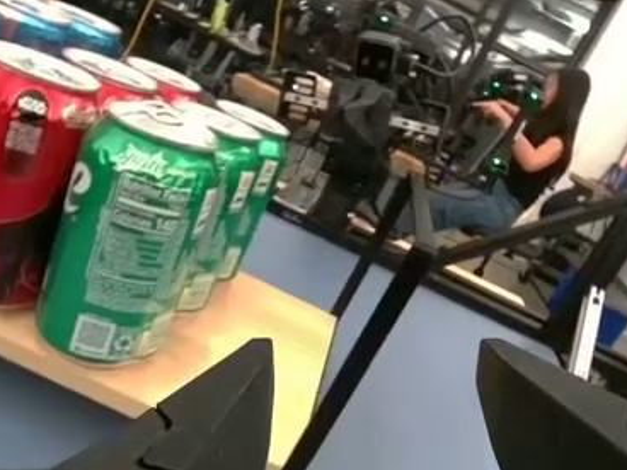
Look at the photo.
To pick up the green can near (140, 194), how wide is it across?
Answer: 59 millimeters.
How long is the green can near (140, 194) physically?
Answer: 133 millimeters.
